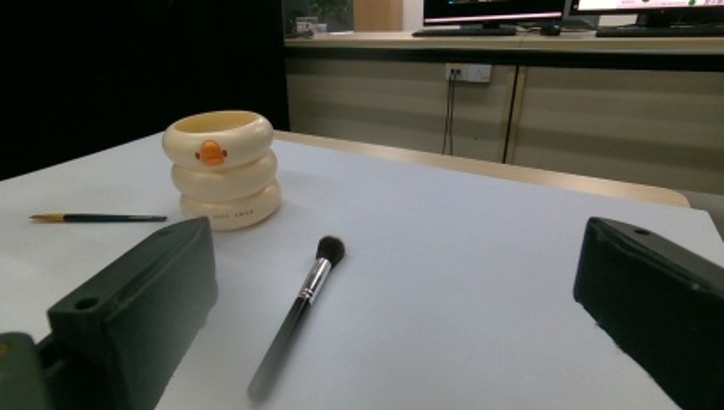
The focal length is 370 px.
Query: At what distance from the camera does the makeup brush appear?
A) 39.2 centimeters
B) 10.3 centimeters
C) 16.1 centimeters
D) 25.1 centimeters
Result: D
Query: At what distance from the camera does the thin stick appear?
A) 20.4 centimeters
B) 39.1 centimeters
Result: B
Query: At what distance from the camera does the holder appear?
A) 11.4 centimeters
B) 33.4 centimeters
C) 19.5 centimeters
Result: B
Query: Does the holder fit in 20 centimeters of space side to side?
A) No
B) Yes
Result: B
